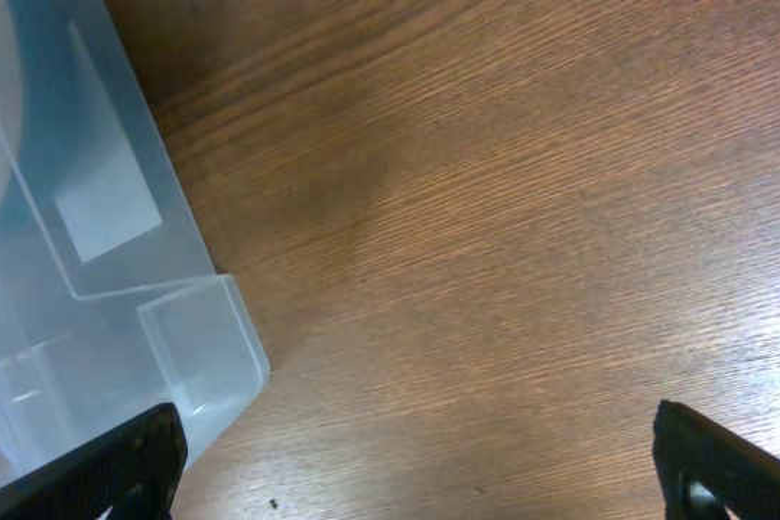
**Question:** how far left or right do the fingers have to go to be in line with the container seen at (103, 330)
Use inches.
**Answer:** left: 7.9 inches

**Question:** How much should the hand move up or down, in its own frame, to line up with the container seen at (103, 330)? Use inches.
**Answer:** down: 3.8 inches

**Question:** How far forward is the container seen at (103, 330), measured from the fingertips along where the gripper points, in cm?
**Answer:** 18.3 centimeters

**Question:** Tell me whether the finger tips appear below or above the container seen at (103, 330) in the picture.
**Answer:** below

